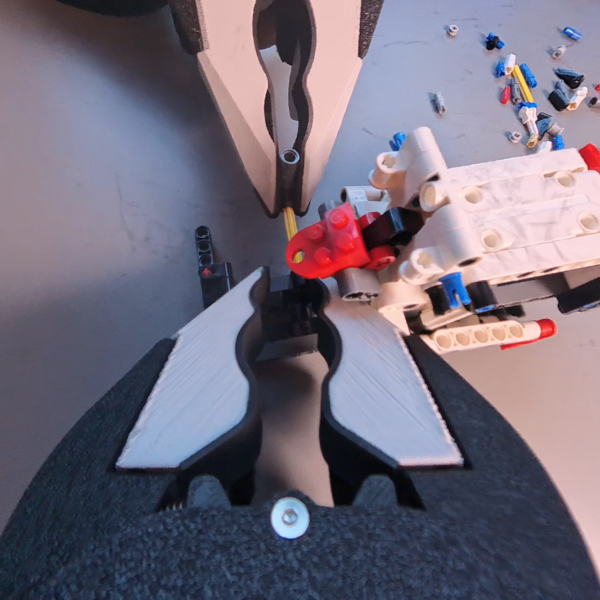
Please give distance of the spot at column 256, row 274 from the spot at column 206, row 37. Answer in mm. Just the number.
87
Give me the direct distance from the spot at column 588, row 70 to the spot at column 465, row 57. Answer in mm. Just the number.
116
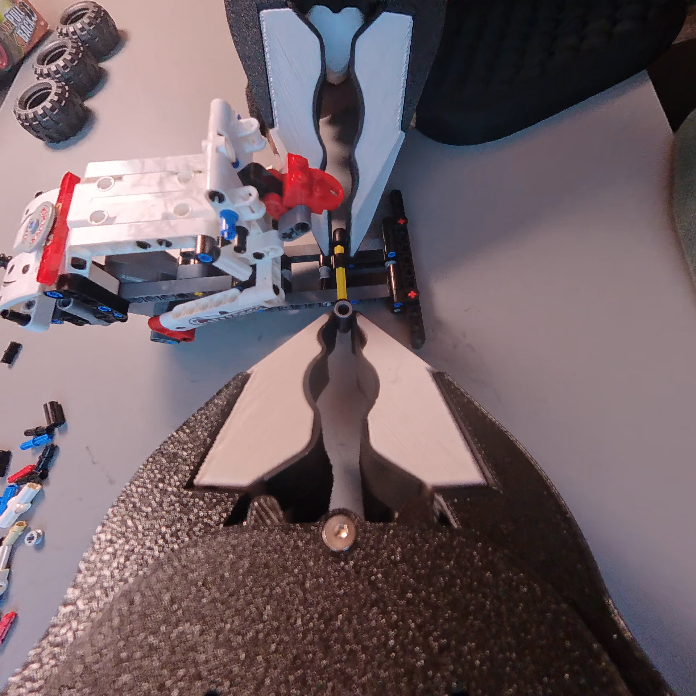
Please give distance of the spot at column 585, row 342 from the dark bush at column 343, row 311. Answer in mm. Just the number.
127
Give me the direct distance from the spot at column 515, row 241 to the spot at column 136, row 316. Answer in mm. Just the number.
252
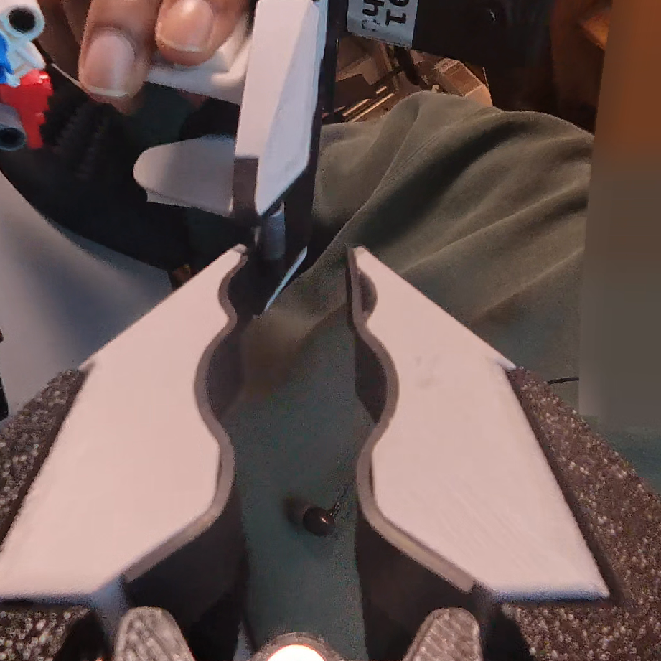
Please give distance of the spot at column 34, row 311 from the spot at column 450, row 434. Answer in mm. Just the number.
201
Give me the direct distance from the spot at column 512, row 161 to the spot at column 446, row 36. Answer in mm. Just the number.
139
